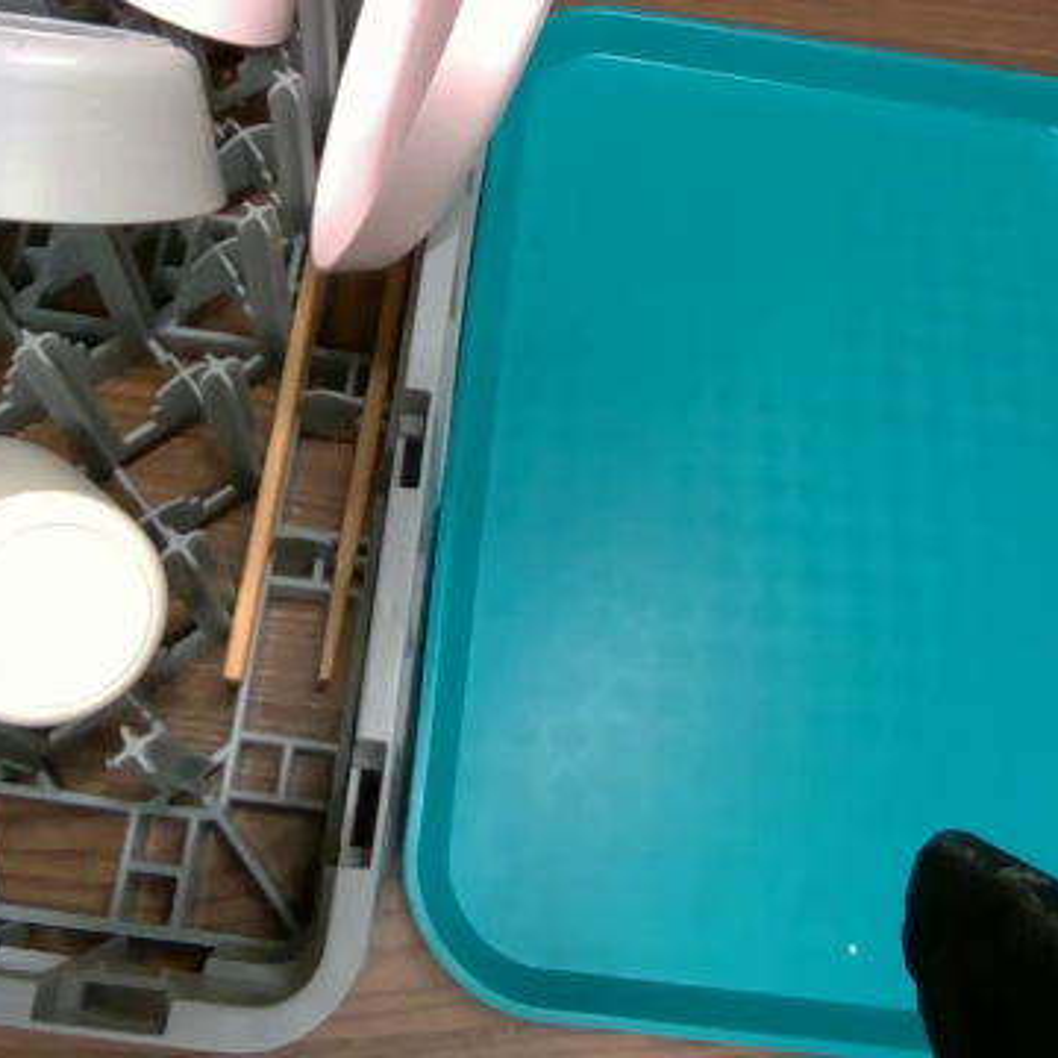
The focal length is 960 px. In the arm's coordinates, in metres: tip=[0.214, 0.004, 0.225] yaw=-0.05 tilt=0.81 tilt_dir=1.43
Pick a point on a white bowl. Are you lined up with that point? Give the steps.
White bowl: pixel (24, 119)
Going straight down, the gripper lands at: (393, 874)
Offset right in the picture ≈ -0.108 m
Offset up in the picture ≈ 0.192 m
Picture right, in the arm's axes = (cos(yaw), sin(yaw)) = (cos(-0.05), sin(-0.05)) = (0.999, -0.050)
Picture up, in the arm's axes = (-sin(yaw), cos(yaw)) = (0.050, 0.999)
Move = offset right × picture right + offset up × picture up = -0.108 × (0.999, -0.050) + 0.192 × (0.050, 0.999) = (-0.098, 0.197) m
Target = tip + move = (0.214, 0.004) + (-0.098, 0.197) = (0.116, 0.201) m
Length of the move = √((-0.098)² + 0.197²) = 0.220 m
Lined up (within 0.02 m)? 0.220 ≥ 0.02, so no
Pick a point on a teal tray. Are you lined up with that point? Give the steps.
Teal tray: pixel (836, 621)
Going straight down, the gripper lands at: (393, 874)
Offset right in the picture ≈ 0.165 m
Offset up in the picture ≈ 0.089 m
Picture right, in the arm's axes = (cos(yaw), sin(yaw)) = (cos(-0.05), sin(-0.05)) = (0.999, -0.050)
Picture up, in the arm's axes = (-sin(yaw), cos(yaw)) = (0.050, 0.999)
Move = offset right × picture right + offset up × picture up = 0.165 × (0.999, -0.050) + 0.089 × (0.050, 0.999) = (0.169, 0.081) m
Target = tip + move = (0.214, 0.004) + (0.169, 0.081) = (0.383, 0.085) m
Length of the move = √(0.169² + 0.081²) = 0.187 m
Lined up (within 0.02 m)? 0.187 ≥ 0.02, so no
